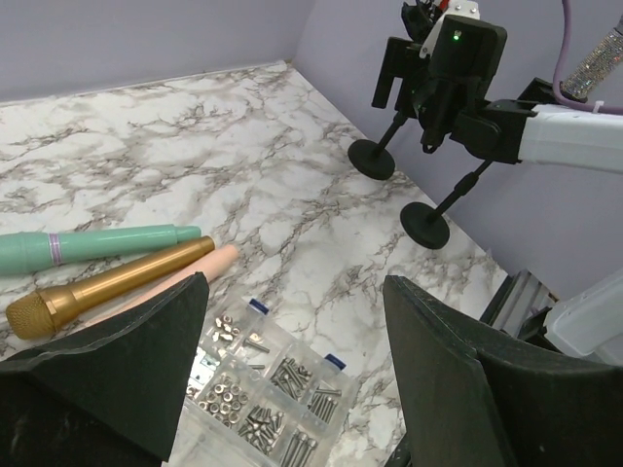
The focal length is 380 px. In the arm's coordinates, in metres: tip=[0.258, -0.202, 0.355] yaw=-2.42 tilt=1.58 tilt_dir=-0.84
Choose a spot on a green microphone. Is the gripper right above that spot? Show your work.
Green microphone: pixel (26, 252)
Spot straight below the gripper: (183, 454)
Gap right in the image ~ -0.207 m
Gap up in the image ~ 0.166 m
Image right, in the arm's axes = (cos(yaw), sin(yaw)) = (cos(-2.42), sin(-2.42)) = (-0.751, -0.661)
Image up, in the arm's axes = (-sin(yaw), cos(yaw)) = (0.661, -0.751)
Move = gap right * image right + gap up * image up = -0.207 * (-0.751, -0.661) + 0.166 * (0.661, -0.751) = (0.265, 0.012) m
Goal = tip + move = (0.258, -0.202) + (0.265, 0.012) = (0.523, -0.190) m
Distance to move = sqrt(0.265**2 + 0.012**2) = 0.265 m
Lined up (within 0.02 m)? 0.265 >= 0.02, so no
